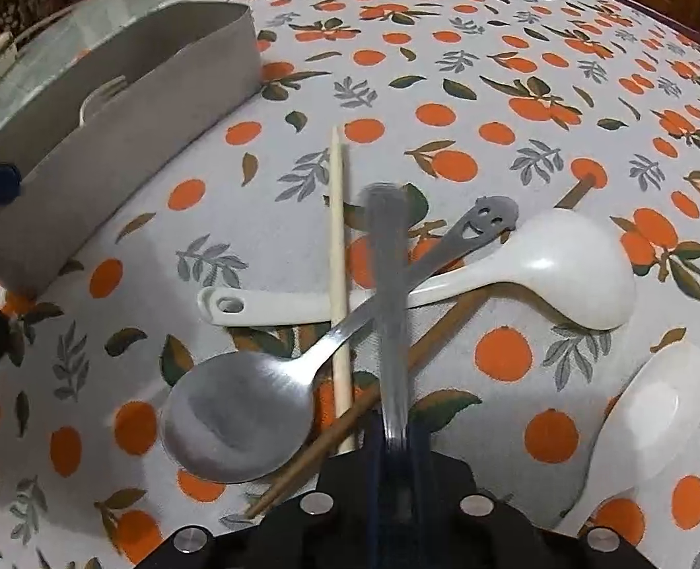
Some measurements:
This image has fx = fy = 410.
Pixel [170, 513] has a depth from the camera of 0.117 meters.
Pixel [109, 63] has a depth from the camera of 0.234 meters.
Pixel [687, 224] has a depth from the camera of 0.159 meters.
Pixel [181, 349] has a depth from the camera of 0.149 meters.
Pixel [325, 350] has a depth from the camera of 0.136 meters.
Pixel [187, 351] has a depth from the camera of 0.148 meters.
